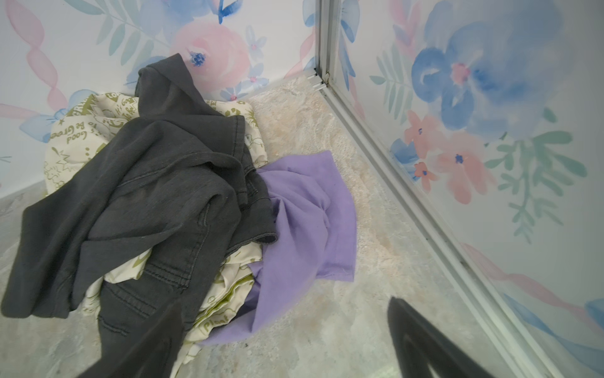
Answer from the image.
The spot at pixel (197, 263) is 4 in above the floor.
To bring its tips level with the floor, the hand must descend 8 in.
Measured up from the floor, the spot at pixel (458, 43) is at 6 in.
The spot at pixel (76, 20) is 7 in above the floor.
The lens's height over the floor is 12 in.
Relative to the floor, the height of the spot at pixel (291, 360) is 0 in.
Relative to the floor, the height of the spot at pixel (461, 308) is 0 in.
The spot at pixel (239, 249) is 3 in above the floor.
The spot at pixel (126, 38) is 6 in above the floor.
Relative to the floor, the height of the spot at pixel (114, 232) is 5 in.
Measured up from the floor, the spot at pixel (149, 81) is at 5 in.
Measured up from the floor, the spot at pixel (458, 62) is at 6 in.
